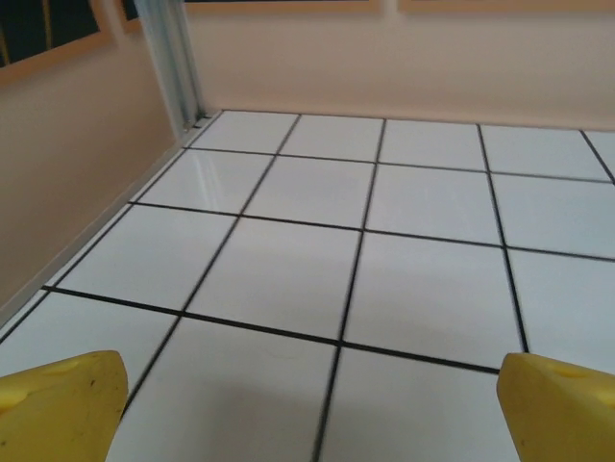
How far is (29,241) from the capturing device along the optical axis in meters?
0.296

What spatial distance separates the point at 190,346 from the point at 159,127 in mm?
330

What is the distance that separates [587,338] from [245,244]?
219 millimetres

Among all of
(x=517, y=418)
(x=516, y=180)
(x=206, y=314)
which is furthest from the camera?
(x=516, y=180)

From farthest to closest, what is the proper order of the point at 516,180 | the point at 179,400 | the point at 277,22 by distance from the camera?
the point at 277,22 → the point at 516,180 → the point at 179,400

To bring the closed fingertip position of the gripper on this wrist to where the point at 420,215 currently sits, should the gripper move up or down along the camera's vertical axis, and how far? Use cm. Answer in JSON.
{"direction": "up", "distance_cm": 4.8}

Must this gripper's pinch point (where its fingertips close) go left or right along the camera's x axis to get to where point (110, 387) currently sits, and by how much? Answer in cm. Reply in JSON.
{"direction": "left", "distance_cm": 4.7}

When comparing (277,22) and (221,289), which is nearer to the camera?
(221,289)

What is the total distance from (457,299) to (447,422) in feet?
0.255

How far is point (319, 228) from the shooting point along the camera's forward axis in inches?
11.50

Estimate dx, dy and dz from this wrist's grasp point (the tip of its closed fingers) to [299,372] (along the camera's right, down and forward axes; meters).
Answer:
(-0.005, 0.040, 0.108)

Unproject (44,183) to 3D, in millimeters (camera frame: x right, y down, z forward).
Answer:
(-217, -41, 313)

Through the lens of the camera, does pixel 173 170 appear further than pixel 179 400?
Yes

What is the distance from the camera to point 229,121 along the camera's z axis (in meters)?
0.452

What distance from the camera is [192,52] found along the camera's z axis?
18.54 inches

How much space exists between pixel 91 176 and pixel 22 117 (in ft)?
0.239

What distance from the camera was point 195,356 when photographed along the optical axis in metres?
0.212

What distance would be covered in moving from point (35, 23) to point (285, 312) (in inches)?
12.42

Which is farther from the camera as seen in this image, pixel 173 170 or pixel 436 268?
pixel 173 170

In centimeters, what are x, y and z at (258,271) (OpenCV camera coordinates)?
(-3.3, 2.6, 26.0)

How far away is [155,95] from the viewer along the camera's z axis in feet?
1.490

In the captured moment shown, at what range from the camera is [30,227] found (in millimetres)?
298

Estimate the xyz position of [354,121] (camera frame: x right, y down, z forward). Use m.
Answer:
(0.055, -0.126, 0.431)

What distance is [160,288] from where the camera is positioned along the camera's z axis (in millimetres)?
253

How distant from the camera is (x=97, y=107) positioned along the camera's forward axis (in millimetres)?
371

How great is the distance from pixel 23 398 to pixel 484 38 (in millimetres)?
460

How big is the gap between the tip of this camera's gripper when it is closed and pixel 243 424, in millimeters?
111
